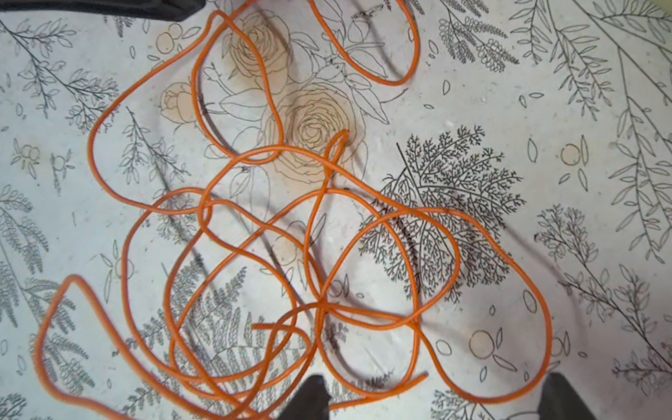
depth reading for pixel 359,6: 17.1 centimeters
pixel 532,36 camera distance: 14.9 centimeters
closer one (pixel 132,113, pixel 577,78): pixel 577,78
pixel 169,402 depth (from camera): 19.5 centimeters
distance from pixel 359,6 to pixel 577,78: 9.0 centimeters
